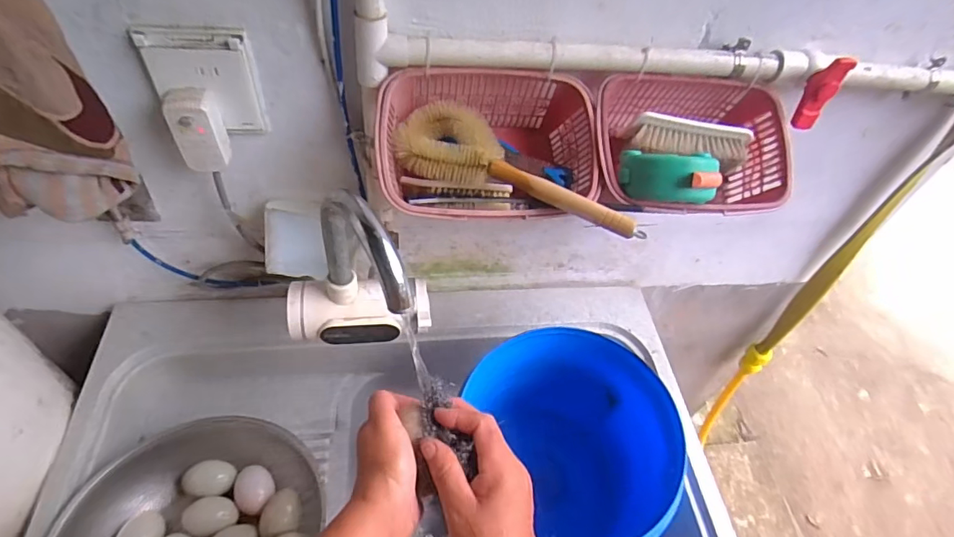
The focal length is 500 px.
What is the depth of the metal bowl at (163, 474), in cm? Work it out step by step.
Edges: (58, 515), (325, 511)
Actual size across the view ≈ 29.5 cm
Apparent size = √((325 - 58)² + (515 - 511)²) = 267 px
Distance = focal length × actual size / apparent size = 500 × 29.5 / 267 = 55.2 cm
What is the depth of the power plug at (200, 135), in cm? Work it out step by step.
Edges: (183, 87), (211, 172)
Actual size across the view ≈ 8.8 cm
Apparent size = √((211 - 183)² + (172 - 87)²) = 89 px
Distance = focal length × actual size / apparent size = 500 × 8.8 / 89 = 49.4 cm
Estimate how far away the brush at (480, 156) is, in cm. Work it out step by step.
Edges: (396, 160), (646, 234)
Actual size across the view ≈ 24.6 cm
Apparent size = √((646 - 396)² + (234 - 160)²) = 261 px
Distance = focal length × actual size / apparent size = 500 × 24.6 / 261 = 47.1 cm
